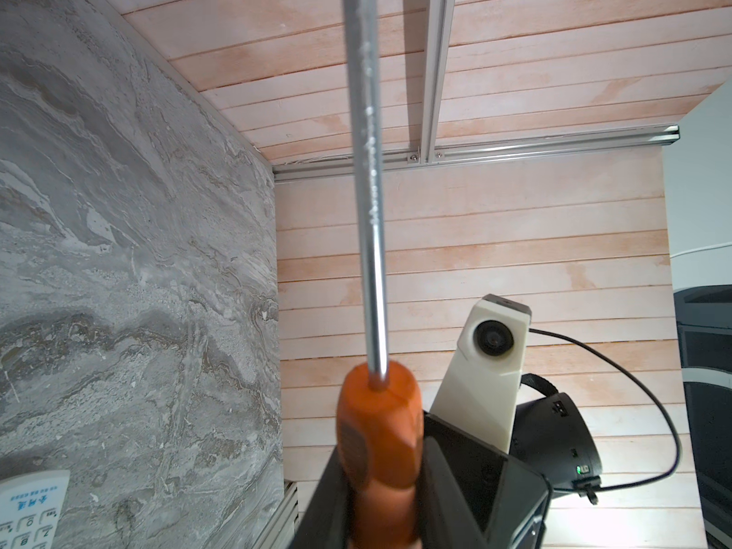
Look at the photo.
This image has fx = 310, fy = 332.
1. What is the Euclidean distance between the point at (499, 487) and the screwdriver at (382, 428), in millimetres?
111
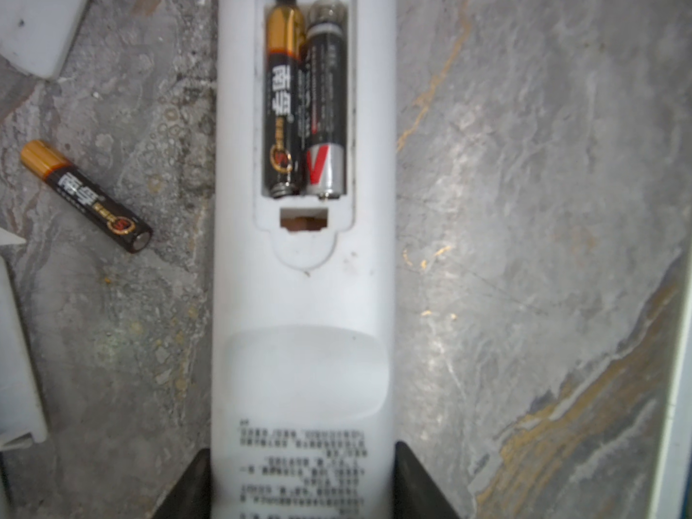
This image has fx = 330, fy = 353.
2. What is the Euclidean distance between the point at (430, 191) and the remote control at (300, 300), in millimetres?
54
